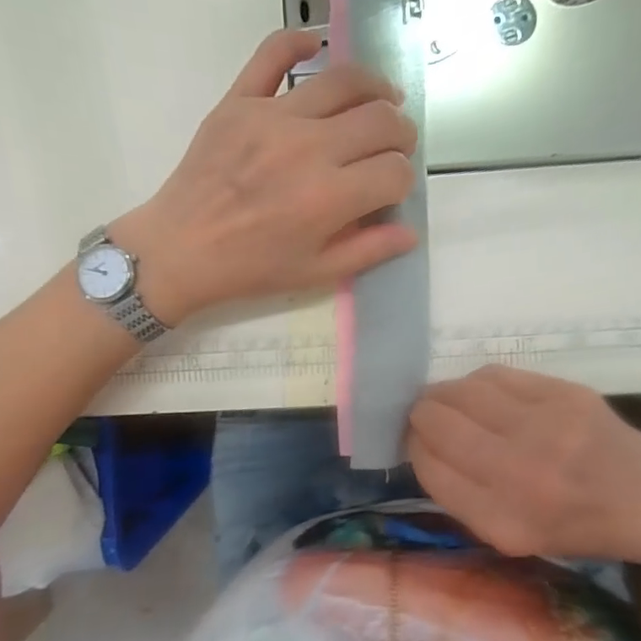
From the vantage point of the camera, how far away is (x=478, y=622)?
0.631 feet

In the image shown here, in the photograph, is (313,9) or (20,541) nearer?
(313,9)

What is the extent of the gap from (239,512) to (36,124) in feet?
1.326

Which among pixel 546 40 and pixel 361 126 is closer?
pixel 361 126

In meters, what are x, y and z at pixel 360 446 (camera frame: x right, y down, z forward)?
(0.020, 0.063, 0.238)

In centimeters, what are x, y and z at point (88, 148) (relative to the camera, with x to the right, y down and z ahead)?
(-24.4, -18.1, 52.7)

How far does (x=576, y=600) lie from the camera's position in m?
0.200

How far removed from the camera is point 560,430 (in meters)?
0.177

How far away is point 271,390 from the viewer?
0.268 meters

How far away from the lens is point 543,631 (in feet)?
0.609

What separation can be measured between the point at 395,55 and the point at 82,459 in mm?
530

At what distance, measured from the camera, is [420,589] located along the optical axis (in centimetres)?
20.8

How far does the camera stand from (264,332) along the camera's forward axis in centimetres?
26.5

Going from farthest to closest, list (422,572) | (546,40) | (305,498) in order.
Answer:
(305,498), (546,40), (422,572)

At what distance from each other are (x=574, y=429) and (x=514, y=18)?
8.09 inches

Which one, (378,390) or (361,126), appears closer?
(361,126)

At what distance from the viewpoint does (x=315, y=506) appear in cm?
38.9

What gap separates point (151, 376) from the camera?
0.273 meters

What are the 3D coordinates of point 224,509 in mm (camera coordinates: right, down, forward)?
(-87, 175, 450)

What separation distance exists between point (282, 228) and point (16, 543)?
493 mm

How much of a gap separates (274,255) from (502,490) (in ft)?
0.430

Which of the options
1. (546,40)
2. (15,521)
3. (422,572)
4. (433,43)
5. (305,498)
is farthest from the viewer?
(15,521)

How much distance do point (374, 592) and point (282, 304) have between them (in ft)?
0.475
